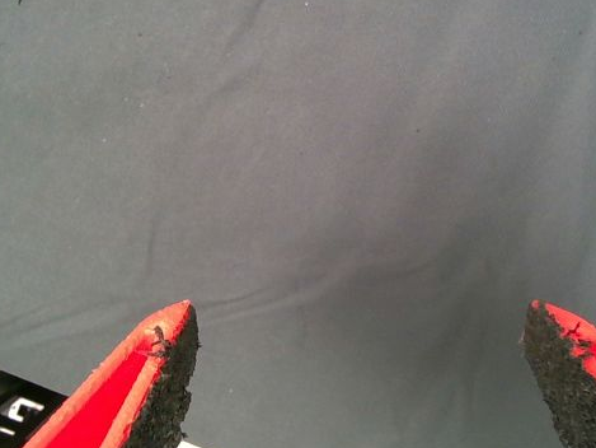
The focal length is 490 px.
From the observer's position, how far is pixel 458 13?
0.187 meters

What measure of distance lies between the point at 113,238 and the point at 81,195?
24 millimetres

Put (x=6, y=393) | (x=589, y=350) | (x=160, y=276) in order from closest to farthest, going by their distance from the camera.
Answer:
(x=589, y=350) < (x=160, y=276) < (x=6, y=393)

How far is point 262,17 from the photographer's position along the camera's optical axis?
7.60 inches

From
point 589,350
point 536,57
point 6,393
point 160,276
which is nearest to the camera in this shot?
point 589,350

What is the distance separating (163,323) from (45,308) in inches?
7.18

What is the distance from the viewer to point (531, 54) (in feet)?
0.622

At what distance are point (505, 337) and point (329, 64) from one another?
148mm

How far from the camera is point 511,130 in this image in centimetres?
19.9

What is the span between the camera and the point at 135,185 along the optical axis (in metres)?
0.218

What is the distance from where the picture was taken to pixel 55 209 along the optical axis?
224 millimetres

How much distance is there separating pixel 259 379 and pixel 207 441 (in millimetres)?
46

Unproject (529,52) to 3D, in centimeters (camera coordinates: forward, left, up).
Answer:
(18.9, -9.3, 6.9)

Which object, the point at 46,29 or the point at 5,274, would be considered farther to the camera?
the point at 5,274

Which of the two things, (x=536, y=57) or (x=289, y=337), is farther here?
(x=289, y=337)

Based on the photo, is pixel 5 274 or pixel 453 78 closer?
pixel 453 78

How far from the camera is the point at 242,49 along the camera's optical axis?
19.7 cm

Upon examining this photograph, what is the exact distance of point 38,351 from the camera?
0.248 meters

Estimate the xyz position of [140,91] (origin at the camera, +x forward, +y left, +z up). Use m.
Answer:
(0.205, 0.066, 0.056)

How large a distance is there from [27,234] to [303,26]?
0.156 m

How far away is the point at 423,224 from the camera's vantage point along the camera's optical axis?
214 millimetres

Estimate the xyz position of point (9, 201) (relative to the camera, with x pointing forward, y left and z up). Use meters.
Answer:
(0.225, 0.130, 0.010)

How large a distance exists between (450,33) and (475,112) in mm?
33
